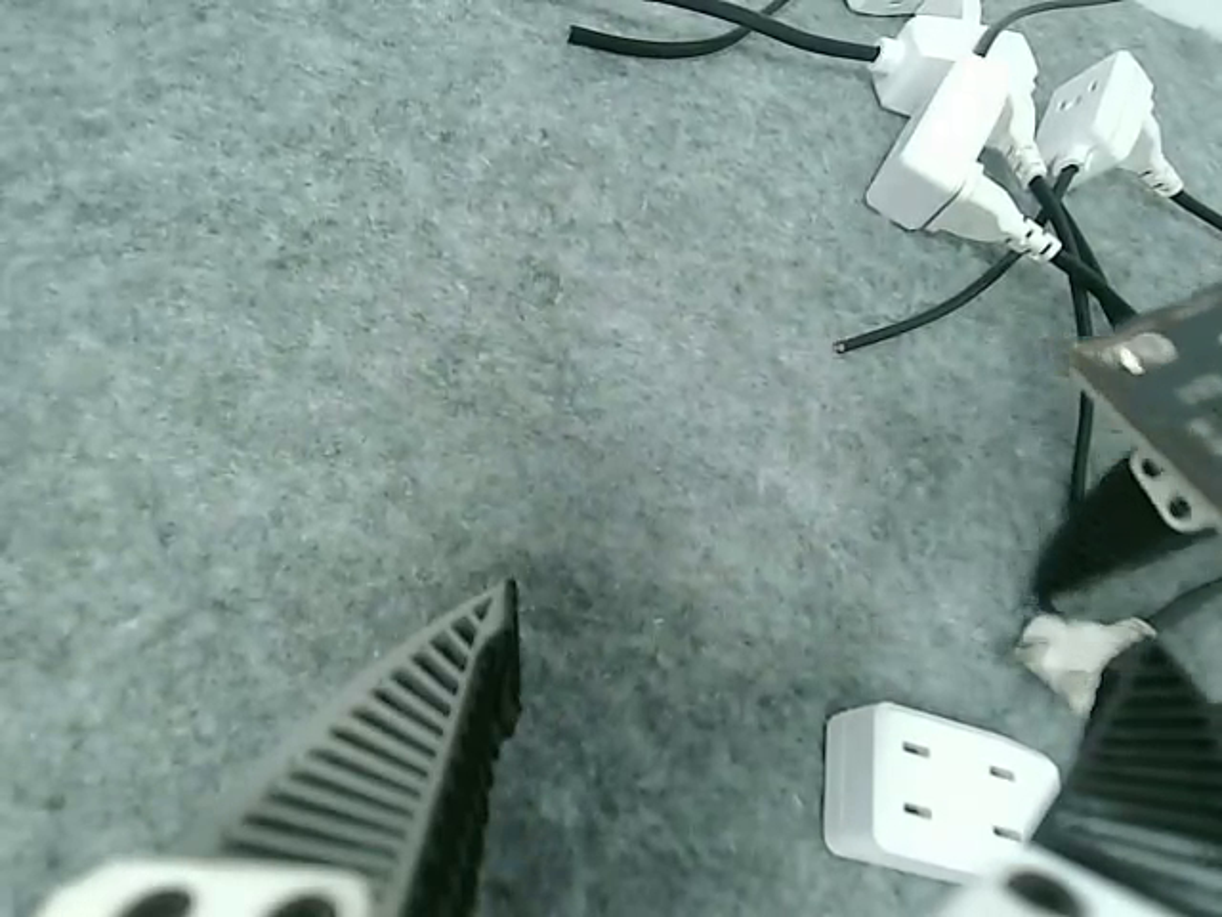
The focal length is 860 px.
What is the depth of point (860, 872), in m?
0.181
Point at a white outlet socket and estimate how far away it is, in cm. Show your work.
Pixel: (936, 788)
Opposite edges: (915, 873), (951, 720)
Size in the image = sqrt((951 - 915)**2 + (873 - 720)**2) = 157 px
Real size ~ 3.1 cm
Distance = focal length * real size / size in the image = 860 * 3.1 / 157 = 17.0 cm
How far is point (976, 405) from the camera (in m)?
0.256
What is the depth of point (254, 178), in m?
0.202
